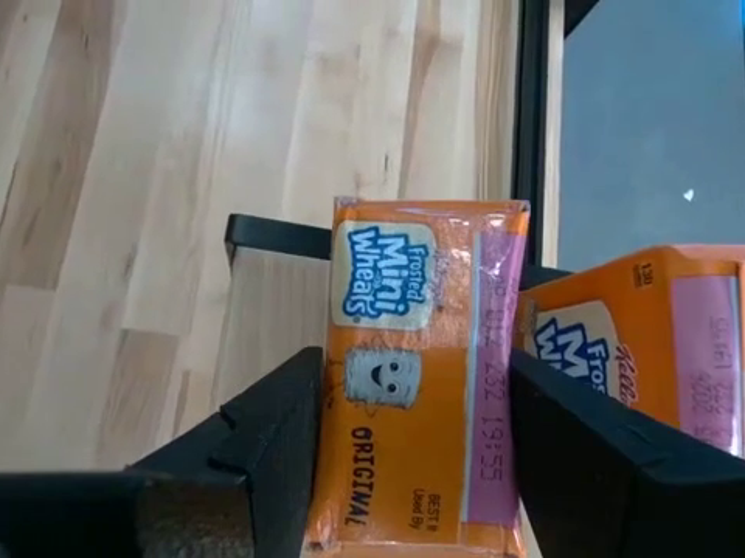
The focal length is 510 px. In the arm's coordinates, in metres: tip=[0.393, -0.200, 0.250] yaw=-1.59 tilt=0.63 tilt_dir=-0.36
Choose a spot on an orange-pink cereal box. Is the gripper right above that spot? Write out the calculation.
Orange-pink cereal box: at (421, 372)
Where the gripper would land: (415, 364)
Error right in the image ≈ -0.005 m
Error up in the image ≈ -0.002 m
Image right, in the arm's axes = (cos(yaw), sin(yaw)) = (cos(-1.59), sin(-1.59)) = (-0.019, -1.000)
Image up, in the arm's axes = (-sin(yaw), cos(yaw)) = (1.000, -0.019)
Move = error right × image right + error up × image up = -0.005 × (-0.019, -1.000) + (-0.002) × (1.000, -0.019) = (-0.002, 0.005) m
New position = tip + move = (0.393, -0.200) + (-0.002, 0.005) = (0.391, -0.195) m
Length of the move = √((-0.002)² + 0.005²) = 0.005 m
Lined up (within 0.02 m)? 0.005 < 0.02, so yes
